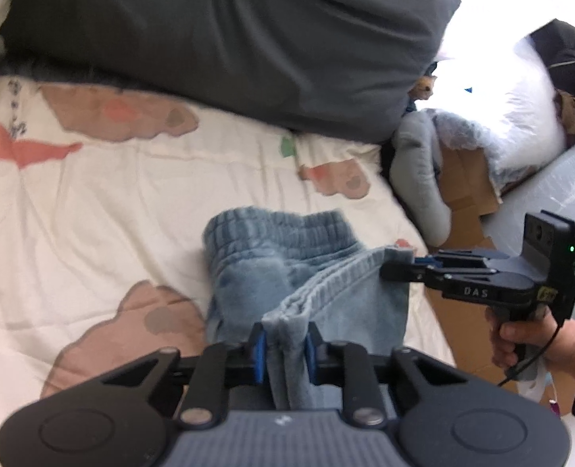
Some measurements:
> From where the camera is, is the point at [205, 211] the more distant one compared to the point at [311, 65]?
No.
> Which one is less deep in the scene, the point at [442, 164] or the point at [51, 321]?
The point at [51, 321].
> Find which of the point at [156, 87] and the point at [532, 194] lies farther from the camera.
The point at [532, 194].
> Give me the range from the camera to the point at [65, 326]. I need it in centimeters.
13.4 centimeters.
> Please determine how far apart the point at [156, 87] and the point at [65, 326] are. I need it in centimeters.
32.4 centimeters.
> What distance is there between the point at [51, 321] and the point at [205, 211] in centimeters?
17.2 centimeters.
